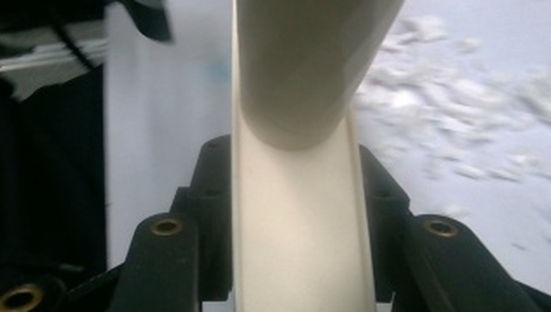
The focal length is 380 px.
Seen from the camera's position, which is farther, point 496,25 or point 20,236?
point 496,25

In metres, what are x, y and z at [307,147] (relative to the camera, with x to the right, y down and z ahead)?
(0.007, -0.002, 0.089)

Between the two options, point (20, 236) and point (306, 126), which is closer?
point (306, 126)

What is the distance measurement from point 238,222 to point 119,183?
0.514 feet

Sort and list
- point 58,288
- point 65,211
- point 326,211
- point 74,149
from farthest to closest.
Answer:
1. point 74,149
2. point 65,211
3. point 326,211
4. point 58,288

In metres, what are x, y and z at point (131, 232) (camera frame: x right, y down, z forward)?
(-0.076, 0.040, 0.194)

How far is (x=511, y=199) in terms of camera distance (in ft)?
0.712

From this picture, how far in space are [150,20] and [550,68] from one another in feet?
0.951

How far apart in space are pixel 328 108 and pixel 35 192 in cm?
22.4

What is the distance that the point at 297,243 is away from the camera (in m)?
0.076

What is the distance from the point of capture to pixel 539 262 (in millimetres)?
196

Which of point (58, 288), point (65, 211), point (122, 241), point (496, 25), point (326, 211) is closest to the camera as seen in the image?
point (58, 288)

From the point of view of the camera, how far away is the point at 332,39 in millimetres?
65

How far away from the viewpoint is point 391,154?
0.230 meters

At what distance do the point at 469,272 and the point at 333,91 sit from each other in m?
0.040

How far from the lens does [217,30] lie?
11.73 inches

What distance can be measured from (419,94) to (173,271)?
0.779ft

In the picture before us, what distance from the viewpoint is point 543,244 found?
7.93 inches

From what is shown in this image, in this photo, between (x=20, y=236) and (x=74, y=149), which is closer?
(x=20, y=236)

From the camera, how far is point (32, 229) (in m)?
0.216

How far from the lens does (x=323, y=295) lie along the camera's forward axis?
7.1 cm

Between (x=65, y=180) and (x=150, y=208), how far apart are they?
87mm

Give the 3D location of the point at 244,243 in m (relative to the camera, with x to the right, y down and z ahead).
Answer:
(-0.006, 0.017, 0.075)
